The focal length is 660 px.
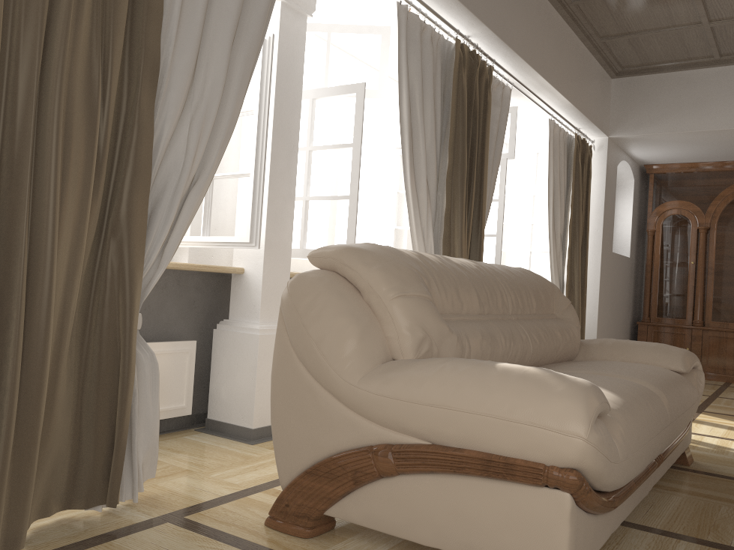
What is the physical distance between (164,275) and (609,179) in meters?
4.72

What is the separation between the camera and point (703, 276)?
7.05 m

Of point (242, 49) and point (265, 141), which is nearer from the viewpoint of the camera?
point (242, 49)

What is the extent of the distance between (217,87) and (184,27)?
221 mm

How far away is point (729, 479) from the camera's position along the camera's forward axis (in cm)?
294

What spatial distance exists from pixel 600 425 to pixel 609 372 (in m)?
1.04

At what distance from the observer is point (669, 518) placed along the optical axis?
2348 millimetres

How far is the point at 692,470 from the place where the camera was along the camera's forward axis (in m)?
3.07

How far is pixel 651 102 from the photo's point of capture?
607 centimetres

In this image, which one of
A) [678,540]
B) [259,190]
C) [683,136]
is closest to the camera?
[678,540]

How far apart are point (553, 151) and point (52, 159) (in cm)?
453

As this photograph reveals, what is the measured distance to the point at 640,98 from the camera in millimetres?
6124

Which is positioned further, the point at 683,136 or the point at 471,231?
the point at 683,136

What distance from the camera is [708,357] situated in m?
6.97

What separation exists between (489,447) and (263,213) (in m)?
1.85

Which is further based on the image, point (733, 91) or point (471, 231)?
point (733, 91)

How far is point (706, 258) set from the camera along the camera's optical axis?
7108 millimetres

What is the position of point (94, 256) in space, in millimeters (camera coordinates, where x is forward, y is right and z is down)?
(2040, -835, -56)

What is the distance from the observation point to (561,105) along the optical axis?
5330 mm

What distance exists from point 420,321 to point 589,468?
0.66 metres

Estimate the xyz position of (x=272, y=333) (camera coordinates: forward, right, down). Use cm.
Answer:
(316, -45, 28)

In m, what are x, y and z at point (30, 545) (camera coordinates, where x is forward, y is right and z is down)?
(1.78, -0.90, 0.72)

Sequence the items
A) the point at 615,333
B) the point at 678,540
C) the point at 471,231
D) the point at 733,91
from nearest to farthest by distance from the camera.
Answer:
the point at 678,540 → the point at 471,231 → the point at 733,91 → the point at 615,333
